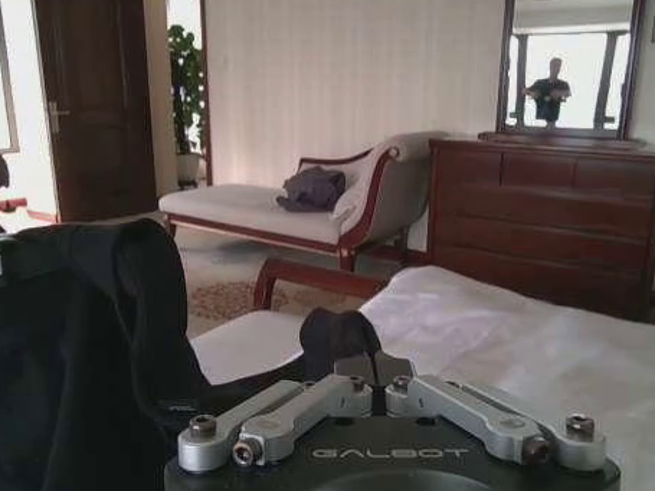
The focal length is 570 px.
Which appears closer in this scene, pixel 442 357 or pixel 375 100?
pixel 442 357

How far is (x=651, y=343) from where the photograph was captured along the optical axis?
118.5 cm

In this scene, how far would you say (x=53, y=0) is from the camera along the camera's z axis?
4.29 m

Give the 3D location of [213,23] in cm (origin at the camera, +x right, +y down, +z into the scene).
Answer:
(-86.0, -168.6, 427.6)

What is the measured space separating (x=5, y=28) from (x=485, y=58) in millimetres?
3736

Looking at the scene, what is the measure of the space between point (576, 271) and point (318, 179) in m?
1.57

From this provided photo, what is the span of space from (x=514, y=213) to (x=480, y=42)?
108.4 cm

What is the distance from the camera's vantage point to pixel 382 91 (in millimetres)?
3634

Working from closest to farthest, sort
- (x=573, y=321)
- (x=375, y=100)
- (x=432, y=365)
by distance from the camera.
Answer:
(x=432, y=365), (x=573, y=321), (x=375, y=100)

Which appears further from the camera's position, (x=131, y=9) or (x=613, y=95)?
(x=131, y=9)

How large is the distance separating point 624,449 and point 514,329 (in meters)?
0.43

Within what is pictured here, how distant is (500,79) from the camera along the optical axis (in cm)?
316.4

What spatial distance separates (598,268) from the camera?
2693 mm

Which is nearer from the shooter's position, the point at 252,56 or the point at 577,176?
the point at 577,176

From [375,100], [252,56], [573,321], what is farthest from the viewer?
[252,56]

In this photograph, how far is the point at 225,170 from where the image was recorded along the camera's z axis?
454.1 cm

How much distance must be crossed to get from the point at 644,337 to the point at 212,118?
382.7 centimetres

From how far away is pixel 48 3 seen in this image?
4270mm

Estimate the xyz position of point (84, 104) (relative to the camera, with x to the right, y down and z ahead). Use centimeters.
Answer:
(-197.1, -114.7, 460.1)

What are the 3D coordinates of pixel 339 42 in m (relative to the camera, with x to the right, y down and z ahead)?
(0.079, -1.349, 3.722)

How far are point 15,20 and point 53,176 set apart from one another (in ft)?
4.01

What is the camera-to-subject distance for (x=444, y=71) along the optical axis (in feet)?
11.08

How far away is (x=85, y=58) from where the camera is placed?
4537 mm
